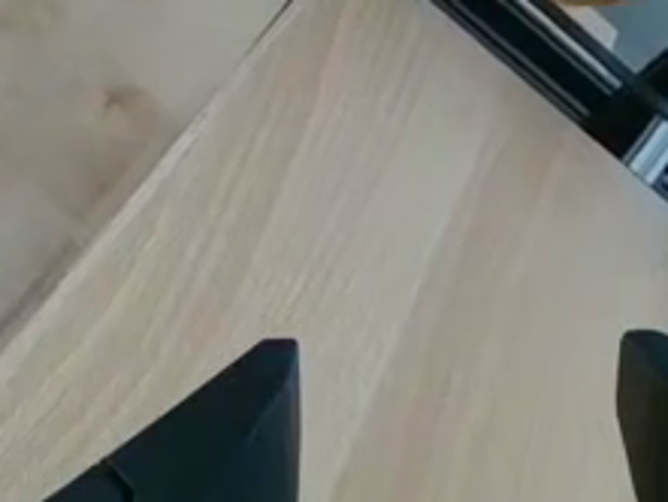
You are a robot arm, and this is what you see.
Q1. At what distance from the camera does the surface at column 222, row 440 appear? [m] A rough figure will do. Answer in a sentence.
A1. I'd estimate 0.08 meters.

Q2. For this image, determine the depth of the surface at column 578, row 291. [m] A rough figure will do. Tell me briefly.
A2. Looks like 0.36 meters.

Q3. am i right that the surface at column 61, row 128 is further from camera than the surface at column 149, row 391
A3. yes

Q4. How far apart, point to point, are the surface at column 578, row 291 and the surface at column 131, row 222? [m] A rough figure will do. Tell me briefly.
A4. Approximately 0.18 meters.

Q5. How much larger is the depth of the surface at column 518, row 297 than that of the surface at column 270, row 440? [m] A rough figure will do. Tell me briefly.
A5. 0.25 meters.

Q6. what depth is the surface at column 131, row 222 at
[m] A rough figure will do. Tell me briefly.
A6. Close to 0.27 meters.

